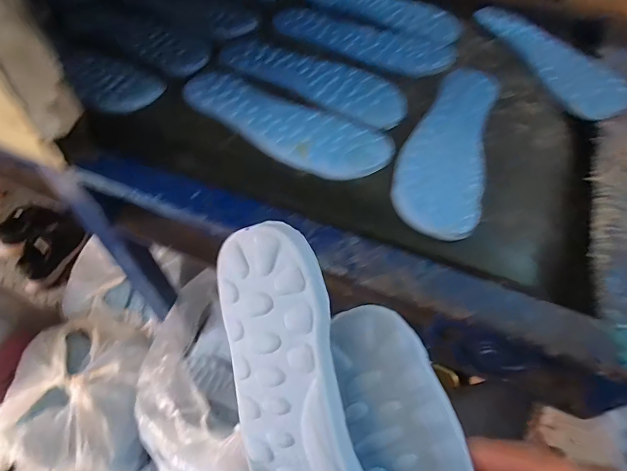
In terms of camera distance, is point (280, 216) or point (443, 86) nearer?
point (280, 216)

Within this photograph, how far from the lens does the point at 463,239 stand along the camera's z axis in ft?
1.175

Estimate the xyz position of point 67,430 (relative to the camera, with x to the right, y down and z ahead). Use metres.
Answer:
(-0.449, 0.356, 0.715)

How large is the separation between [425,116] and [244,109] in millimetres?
209

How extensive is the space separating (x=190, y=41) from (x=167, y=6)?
0.108 m

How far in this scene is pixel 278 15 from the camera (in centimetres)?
59.1

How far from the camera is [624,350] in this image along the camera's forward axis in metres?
0.293

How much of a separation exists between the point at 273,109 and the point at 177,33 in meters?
0.226

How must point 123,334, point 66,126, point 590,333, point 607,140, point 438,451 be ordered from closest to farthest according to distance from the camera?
point 438,451 < point 590,333 < point 66,126 < point 607,140 < point 123,334

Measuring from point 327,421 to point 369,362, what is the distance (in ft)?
0.163

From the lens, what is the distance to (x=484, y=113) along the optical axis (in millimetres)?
450

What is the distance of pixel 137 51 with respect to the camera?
53.0 cm

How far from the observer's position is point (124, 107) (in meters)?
0.462

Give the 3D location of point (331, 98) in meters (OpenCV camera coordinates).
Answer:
(0.022, -0.163, 0.467)

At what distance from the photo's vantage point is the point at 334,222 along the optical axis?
14.48 inches

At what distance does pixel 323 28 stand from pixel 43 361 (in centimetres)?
81.4

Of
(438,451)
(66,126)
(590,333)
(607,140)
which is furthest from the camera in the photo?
(607,140)

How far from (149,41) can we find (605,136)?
583 millimetres

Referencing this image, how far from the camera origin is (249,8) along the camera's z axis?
0.589 meters

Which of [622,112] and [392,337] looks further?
[622,112]

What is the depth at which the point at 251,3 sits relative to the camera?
1.962ft

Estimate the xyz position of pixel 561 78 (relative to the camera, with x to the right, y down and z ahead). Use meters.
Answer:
(0.316, -0.199, 0.498)

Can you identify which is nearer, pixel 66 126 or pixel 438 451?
pixel 438 451
